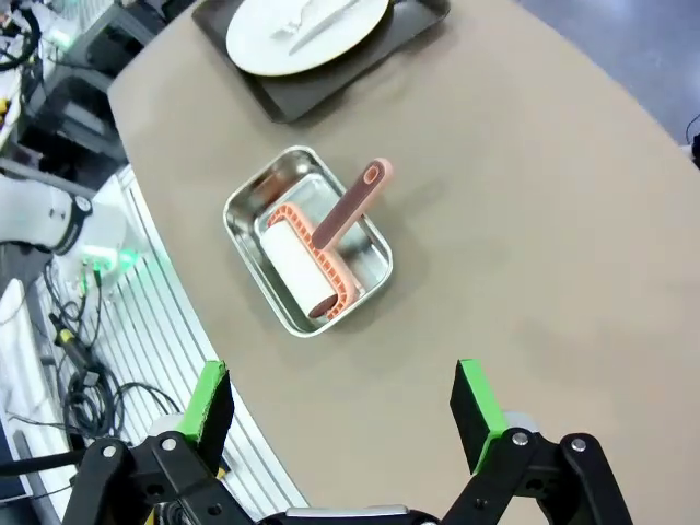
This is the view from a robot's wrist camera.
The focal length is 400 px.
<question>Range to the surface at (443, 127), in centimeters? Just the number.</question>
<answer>42.5</answer>
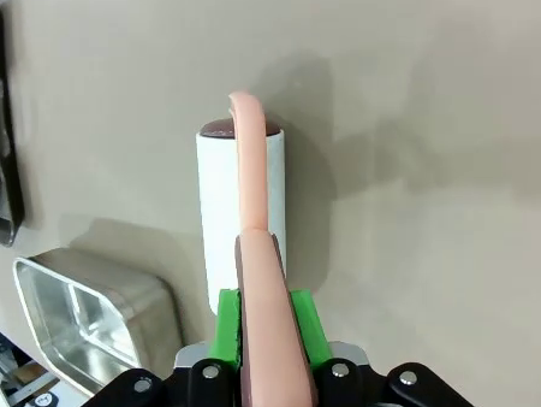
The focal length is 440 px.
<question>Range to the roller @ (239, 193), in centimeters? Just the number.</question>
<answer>18.0</answer>
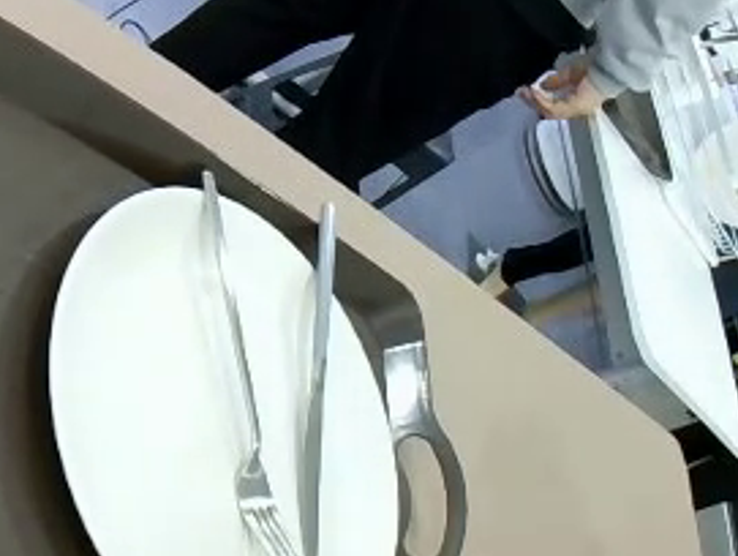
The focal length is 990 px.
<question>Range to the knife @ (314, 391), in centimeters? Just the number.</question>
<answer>54.7</answer>
